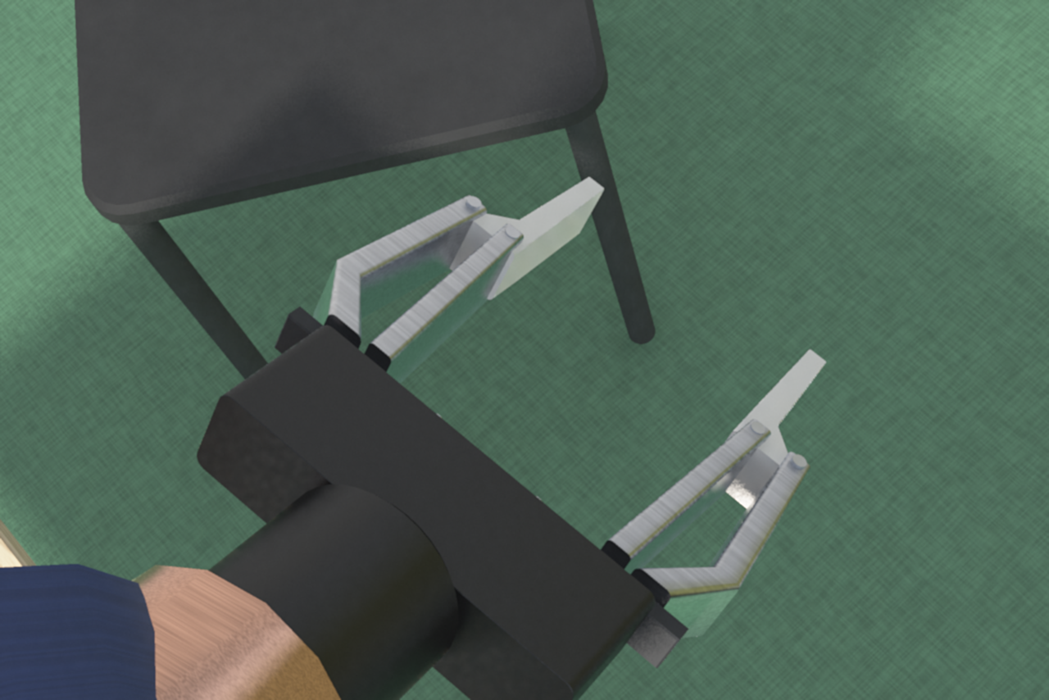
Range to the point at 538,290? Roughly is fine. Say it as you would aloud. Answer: One hundred eighty-five centimetres.
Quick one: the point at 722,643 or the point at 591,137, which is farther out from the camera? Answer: The point at 722,643.
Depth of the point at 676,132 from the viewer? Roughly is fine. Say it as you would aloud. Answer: One hundred ninety centimetres.
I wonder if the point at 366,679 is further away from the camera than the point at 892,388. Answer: Nope.
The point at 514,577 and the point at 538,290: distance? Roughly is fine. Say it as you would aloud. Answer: One hundred forty-three centimetres.
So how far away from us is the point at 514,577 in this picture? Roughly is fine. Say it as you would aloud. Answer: Forty-three centimetres.
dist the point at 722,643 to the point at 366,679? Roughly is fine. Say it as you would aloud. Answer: One hundred thirty-one centimetres.
